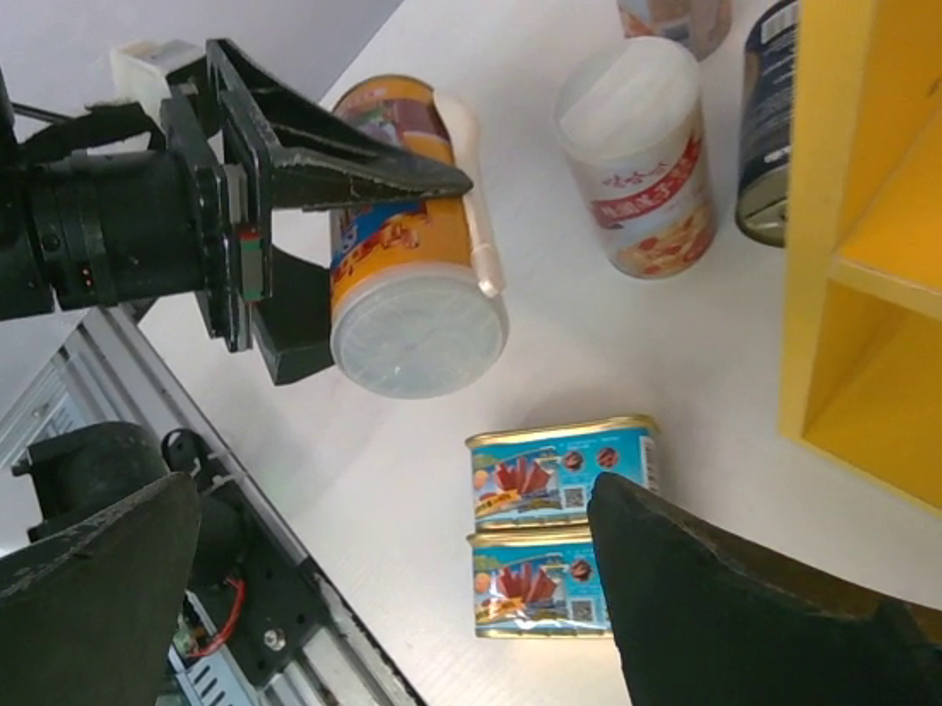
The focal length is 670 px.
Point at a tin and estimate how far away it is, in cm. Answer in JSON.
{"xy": [534, 474], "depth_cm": 33.8}
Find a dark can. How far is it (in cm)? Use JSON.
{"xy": [773, 38], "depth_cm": 33.5}
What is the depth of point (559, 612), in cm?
31.2
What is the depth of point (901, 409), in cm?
31.1
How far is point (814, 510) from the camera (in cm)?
32.2
